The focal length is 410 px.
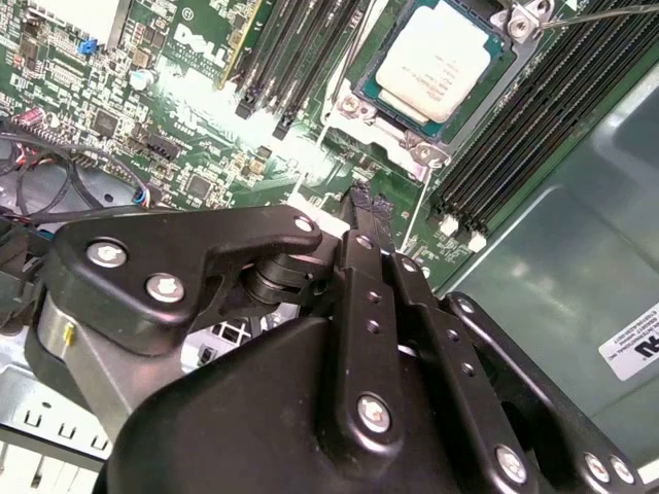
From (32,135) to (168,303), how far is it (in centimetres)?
21.6

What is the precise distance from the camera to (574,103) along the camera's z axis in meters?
0.202

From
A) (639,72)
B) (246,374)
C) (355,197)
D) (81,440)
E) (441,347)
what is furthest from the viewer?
(81,440)

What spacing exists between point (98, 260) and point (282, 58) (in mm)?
159

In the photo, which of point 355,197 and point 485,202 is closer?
point 355,197

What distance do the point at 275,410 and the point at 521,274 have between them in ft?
0.605

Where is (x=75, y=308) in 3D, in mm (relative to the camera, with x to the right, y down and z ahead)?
(-42, 10, 67)

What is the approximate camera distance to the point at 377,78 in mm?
195

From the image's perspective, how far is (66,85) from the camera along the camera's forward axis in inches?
8.28

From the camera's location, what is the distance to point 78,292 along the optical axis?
0.214 ft

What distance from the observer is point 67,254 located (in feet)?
0.216

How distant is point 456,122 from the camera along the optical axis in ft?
0.694

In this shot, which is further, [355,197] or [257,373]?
[355,197]

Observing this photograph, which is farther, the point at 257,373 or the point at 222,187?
the point at 222,187

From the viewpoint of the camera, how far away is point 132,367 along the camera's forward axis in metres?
0.067

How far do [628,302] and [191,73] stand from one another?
218 millimetres

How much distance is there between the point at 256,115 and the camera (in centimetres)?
20.9

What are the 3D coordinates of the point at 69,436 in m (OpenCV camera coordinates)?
(-0.149, 0.111, 0.233)

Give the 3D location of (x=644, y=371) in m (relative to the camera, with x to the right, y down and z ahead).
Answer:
(0.107, 0.043, 0.137)

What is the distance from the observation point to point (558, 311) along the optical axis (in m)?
0.180

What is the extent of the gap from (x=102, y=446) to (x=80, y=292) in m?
0.224

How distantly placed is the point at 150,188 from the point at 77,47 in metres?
0.078

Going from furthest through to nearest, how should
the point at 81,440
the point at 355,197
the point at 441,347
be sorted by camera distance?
1. the point at 81,440
2. the point at 355,197
3. the point at 441,347
